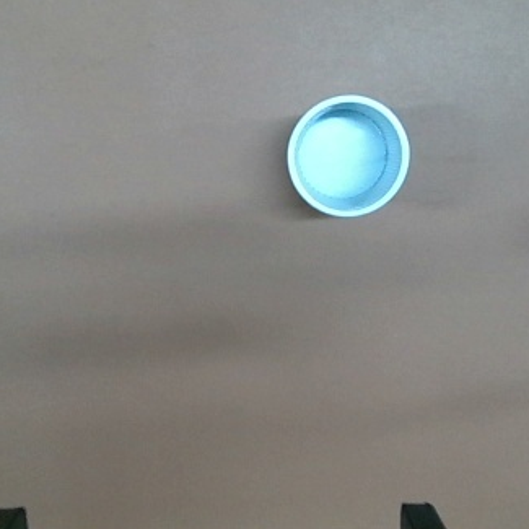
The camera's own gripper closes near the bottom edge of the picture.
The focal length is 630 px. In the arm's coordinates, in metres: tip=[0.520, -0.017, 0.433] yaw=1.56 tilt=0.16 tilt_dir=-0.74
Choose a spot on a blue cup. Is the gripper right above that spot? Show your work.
Blue cup: at (349, 155)
Spot straight below the gripper: (290, 242)
Offset right in the picture ≈ 0.051 m
Offset up in the picture ≈ 0.080 m
Picture right, in the arm's axes = (cos(yaw), sin(yaw)) = (cos(1.56), sin(1.56)) = (0.011, 1.000)
Picture up, in the arm's axes = (-sin(yaw), cos(yaw)) = (-1.000, 0.011)
Move = offset right · picture right + offset up · picture up = 0.051 · (0.011, 1.000) + 0.080 · (-1.000, 0.011) = (-0.079, 0.052) m
Target = tip + move = (0.520, -0.017) + (-0.079, 0.052) = (0.441, 0.035) m
Distance to move = √((-0.079)² + 0.052²) = 0.095 m
Lined up (within 0.02 m)? 0.095 ≥ 0.02, so no
